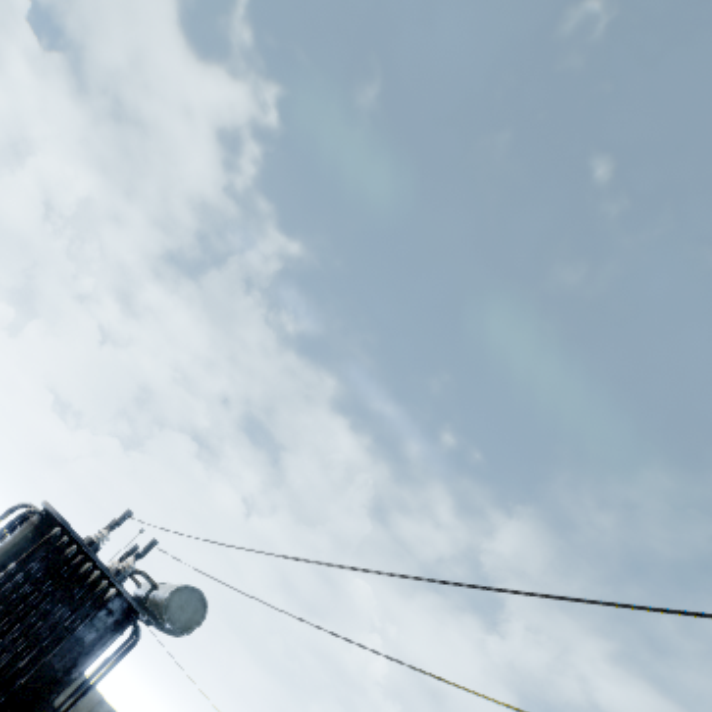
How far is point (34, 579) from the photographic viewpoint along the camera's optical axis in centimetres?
936

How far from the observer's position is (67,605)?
9.47m

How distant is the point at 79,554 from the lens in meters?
10.3

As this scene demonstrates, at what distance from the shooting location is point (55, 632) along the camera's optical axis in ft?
30.4

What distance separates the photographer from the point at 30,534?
1006cm

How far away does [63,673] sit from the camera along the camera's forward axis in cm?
962

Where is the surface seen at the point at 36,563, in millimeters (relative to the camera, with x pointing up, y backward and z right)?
(-3436, -9424, -5293)

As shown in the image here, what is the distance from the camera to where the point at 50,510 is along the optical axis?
10389 millimetres

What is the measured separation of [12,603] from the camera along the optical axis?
9107mm

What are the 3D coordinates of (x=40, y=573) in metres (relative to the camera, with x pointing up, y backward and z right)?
(-3.61, -9.44, -5.24)

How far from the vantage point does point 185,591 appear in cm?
1066
